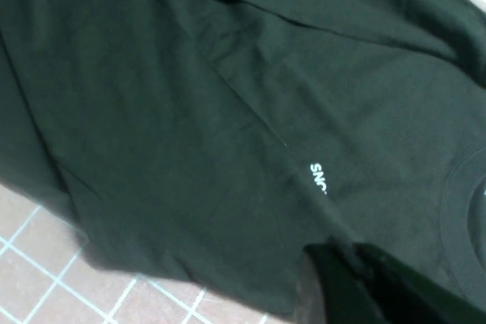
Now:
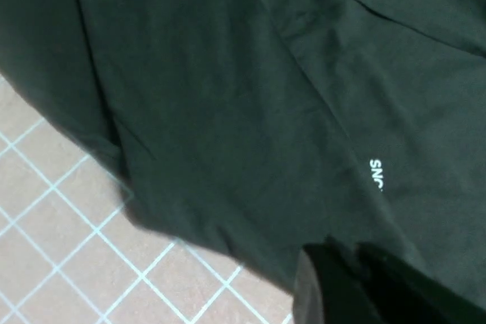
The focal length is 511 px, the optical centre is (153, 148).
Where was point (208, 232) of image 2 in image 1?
[165, 263]
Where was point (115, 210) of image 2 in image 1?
[73, 256]
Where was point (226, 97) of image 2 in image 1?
[165, 127]
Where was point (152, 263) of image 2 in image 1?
[117, 303]
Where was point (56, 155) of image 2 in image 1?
[6, 212]
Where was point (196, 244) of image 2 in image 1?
[157, 276]
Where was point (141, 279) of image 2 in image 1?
[108, 321]
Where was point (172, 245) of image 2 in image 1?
[134, 281]
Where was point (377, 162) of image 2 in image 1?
[318, 166]
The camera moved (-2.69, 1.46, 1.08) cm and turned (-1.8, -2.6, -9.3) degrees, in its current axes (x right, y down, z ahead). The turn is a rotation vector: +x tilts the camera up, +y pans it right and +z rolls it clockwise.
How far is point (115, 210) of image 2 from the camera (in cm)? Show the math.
Match in image 1: (73, 256)
Lens distortion: small
Without the rotation = (73, 256) rotated by (1.8, 2.6, 9.3) degrees = (82, 226)
Disparity in x = 82 − 115 = -33 px
Pixels from centre = 82 − 153 = -71 px
Depth = (focal length × move right − pixels from centre × move ahead) / disparity = (511 × (-2.69) − (-71) × 1.08) / (-33) = (-1374.59 − (-76.68)) / (-33) = -1297.91 / (-33) = 39.3 cm
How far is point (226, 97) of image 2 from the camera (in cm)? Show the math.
Match in image 1: (165, 127)
Lens distortion: small
Without the rotation = (165, 127) rotated by (1.8, 2.6, 9.3) degrees = (193, 115)
Disparity in x = 193 − 226 = -33 px
Pixels from centre = 193 − 153 = 40 px
Depth = (focal length × move right − pixels from centre × move ahead) / disparity = (511 × (-2.69) − 40 × 1.08) / (-33) = (-1374.59 − 43.2) / (-33) = -1417.79 / (-33) = 43.0 cm
